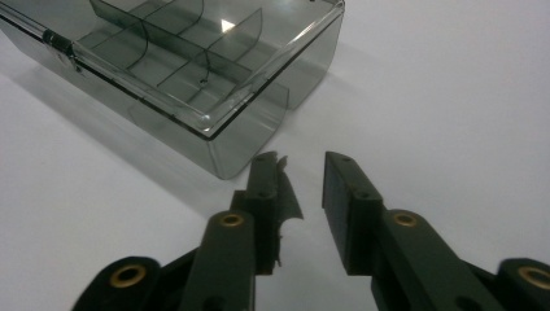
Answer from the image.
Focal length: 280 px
| depth to the spot at (257, 298) | 124 mm |
| the spot at (440, 99) depth value | 190 mm |
| the spot at (467, 65) or the spot at (358, 156) farther away | the spot at (467, 65) |
| distance from camera to the spot at (546, 101) | 189 mm |
| the spot at (153, 214) camera depth | 146 mm |
| the spot at (335, 84) camera depth | 197 mm |
| 3D distance between the spot at (546, 101) and the spot at (153, 214) | 259 mm |
| Euclidean the spot at (467, 65)–the spot at (358, 156) | 123 mm |
